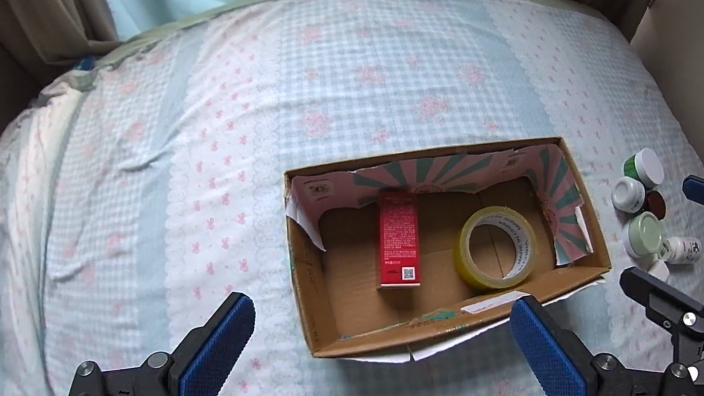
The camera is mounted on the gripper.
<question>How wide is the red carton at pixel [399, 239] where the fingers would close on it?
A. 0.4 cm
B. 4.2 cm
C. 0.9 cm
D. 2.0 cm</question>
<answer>B</answer>
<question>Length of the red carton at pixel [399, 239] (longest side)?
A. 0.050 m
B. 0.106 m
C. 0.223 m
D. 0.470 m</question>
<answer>B</answer>
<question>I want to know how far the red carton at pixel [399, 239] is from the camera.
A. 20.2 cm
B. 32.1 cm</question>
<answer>B</answer>
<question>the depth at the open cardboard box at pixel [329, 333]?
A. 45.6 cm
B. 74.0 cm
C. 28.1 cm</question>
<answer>C</answer>
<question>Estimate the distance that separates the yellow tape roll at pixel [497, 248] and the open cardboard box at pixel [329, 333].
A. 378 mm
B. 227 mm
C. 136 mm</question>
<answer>B</answer>
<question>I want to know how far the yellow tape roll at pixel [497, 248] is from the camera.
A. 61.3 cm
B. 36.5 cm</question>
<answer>B</answer>
